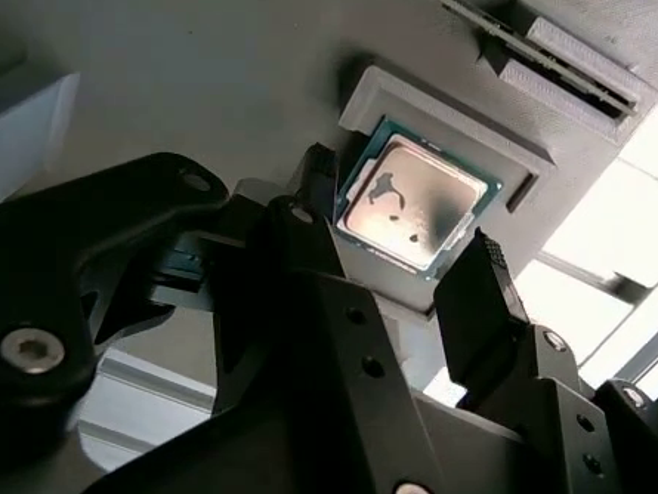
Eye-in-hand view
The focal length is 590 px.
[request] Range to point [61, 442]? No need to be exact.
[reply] 7 cm
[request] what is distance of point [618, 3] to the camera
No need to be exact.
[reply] 14 cm
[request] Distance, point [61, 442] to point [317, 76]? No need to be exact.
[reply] 12 cm
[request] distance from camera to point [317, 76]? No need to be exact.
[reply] 16 cm
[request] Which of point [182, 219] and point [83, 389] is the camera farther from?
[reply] Point [182, 219]
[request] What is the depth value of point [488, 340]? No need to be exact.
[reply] 13 cm
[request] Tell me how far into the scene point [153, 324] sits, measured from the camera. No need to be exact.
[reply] 11 cm
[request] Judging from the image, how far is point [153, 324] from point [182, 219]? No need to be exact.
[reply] 2 cm
